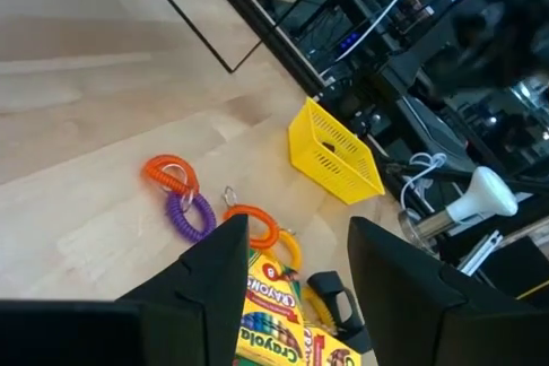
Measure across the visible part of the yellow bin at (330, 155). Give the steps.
Real size ≈ 16.5 cm
Edge pixels: (291, 123), (376, 194)
Size in the image = √((376 - 291)² + (194 - 123)²) = 111 px
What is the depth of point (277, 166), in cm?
48.8
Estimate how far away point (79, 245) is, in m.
0.239
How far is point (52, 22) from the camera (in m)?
0.344
